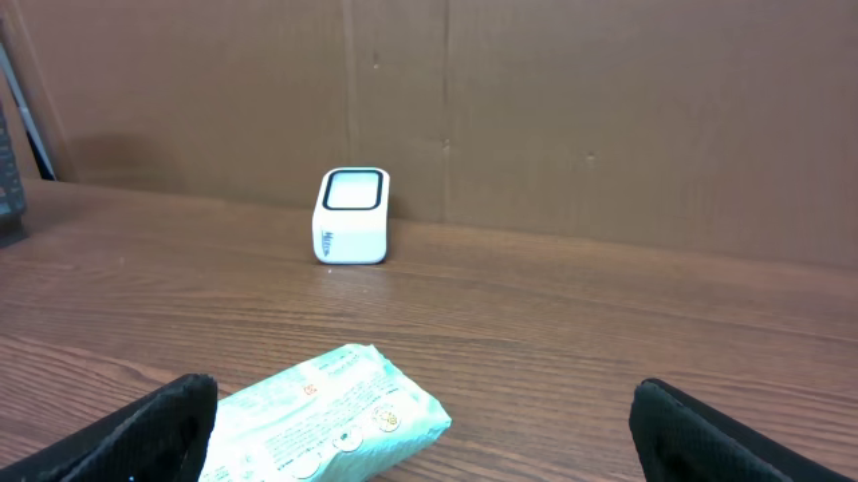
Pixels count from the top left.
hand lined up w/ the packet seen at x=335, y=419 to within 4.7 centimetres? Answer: No.
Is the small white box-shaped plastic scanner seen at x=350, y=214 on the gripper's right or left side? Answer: left
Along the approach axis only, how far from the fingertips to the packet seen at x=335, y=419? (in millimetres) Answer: The packet seen at x=335, y=419: 66 millimetres.
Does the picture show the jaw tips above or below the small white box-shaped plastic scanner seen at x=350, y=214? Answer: In the picture, the jaw tips are below the small white box-shaped plastic scanner seen at x=350, y=214.
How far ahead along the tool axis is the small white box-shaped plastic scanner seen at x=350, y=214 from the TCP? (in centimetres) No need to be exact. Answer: Roughly 41 centimetres ahead of the tips.
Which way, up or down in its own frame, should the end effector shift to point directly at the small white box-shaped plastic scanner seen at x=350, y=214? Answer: Shift down.
